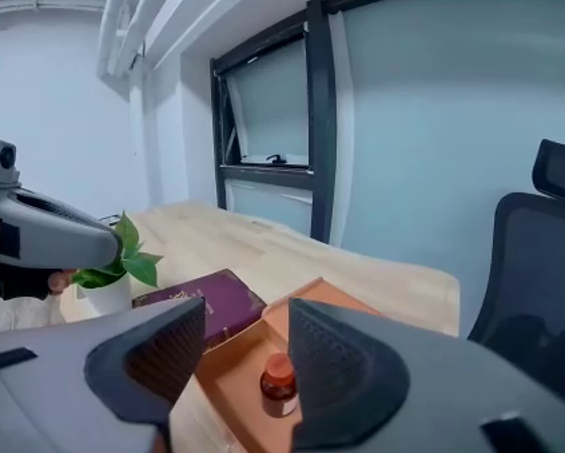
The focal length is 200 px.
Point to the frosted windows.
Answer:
[453, 128]

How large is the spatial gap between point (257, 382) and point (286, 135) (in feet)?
4.10

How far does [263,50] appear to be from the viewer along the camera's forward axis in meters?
0.91

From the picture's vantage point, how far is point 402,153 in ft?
2.55

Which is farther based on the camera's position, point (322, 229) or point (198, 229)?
point (322, 229)

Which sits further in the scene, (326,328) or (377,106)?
(377,106)

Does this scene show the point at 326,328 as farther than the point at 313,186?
No

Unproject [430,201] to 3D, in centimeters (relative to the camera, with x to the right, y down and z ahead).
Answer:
(61.5, -8.7, 76.3)

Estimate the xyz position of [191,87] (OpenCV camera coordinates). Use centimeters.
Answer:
(-63.4, -101.3, 115.6)

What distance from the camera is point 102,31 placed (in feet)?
2.06

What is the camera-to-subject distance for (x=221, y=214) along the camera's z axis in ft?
3.22

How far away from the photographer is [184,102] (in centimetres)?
116.2

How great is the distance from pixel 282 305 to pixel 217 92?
5.170 feet

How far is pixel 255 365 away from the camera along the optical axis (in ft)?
0.94

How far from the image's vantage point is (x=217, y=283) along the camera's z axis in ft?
1.34

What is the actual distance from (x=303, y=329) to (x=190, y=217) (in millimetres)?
956

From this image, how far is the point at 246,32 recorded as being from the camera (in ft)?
2.87

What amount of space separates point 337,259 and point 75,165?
2.36 m
